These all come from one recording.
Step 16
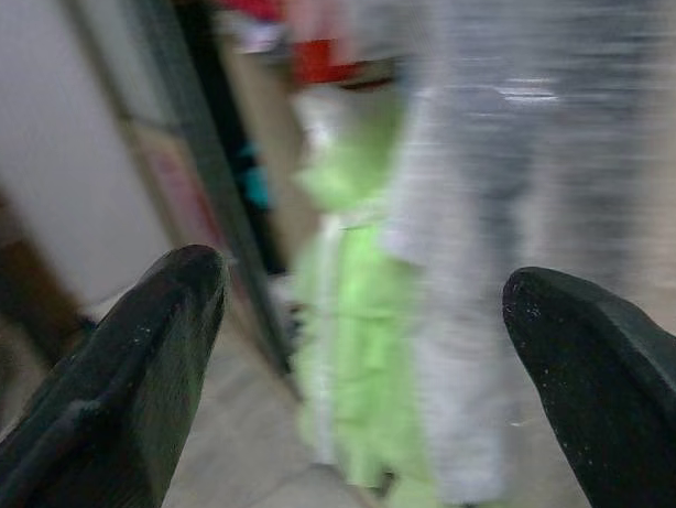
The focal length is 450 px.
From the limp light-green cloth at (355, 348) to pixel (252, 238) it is thirty-seven centimetres.
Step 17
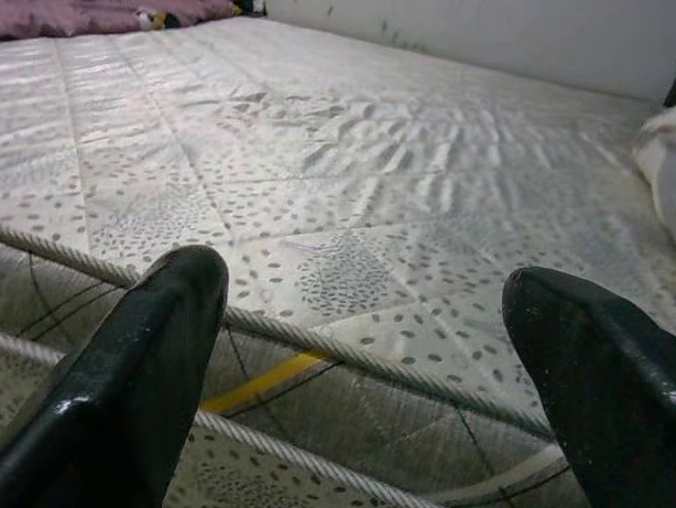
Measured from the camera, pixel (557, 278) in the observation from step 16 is nine centimetres away.
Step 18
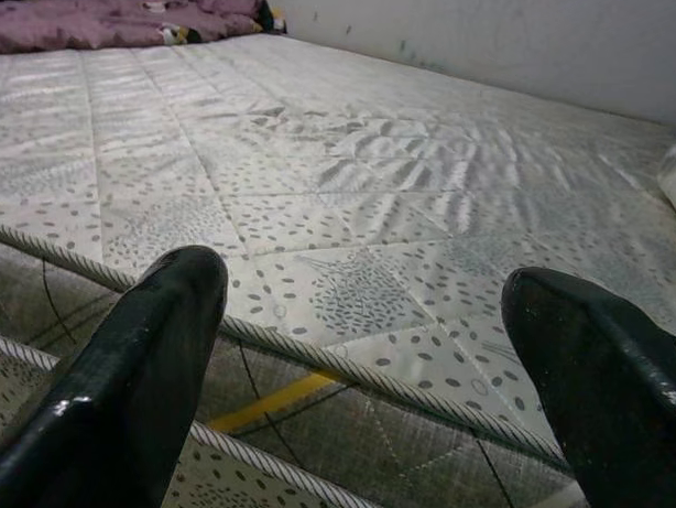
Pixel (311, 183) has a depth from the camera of forty-six centimetres.
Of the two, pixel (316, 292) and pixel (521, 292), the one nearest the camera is pixel (521, 292).
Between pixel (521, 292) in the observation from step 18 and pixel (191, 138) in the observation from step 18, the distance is forty-nine centimetres.
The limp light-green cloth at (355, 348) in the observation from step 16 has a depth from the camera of sixty-five centimetres.
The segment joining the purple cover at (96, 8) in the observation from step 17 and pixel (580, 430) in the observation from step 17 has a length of one hundred fourteen centimetres.
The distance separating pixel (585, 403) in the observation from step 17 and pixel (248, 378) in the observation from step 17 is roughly twenty-one centimetres.
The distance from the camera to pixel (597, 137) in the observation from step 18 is ninety-three centimetres.
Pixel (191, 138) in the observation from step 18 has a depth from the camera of fifty-one centimetres.
